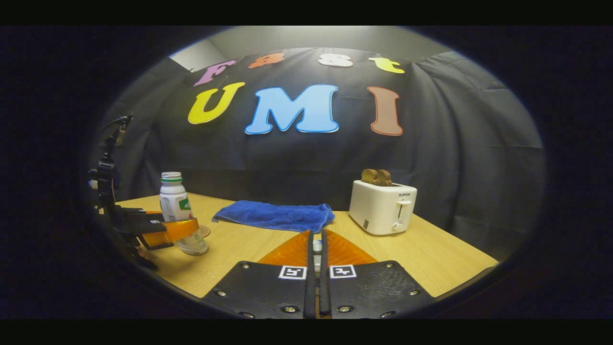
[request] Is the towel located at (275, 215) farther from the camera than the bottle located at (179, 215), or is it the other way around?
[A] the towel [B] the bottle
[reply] A
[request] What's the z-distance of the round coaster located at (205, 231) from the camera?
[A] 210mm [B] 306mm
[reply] B
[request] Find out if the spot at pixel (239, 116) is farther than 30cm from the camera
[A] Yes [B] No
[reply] A
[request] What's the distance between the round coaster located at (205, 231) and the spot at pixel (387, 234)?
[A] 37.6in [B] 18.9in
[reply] B
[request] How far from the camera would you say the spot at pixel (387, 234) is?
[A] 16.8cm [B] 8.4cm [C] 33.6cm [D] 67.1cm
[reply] C
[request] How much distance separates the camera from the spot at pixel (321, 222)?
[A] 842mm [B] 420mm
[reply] B
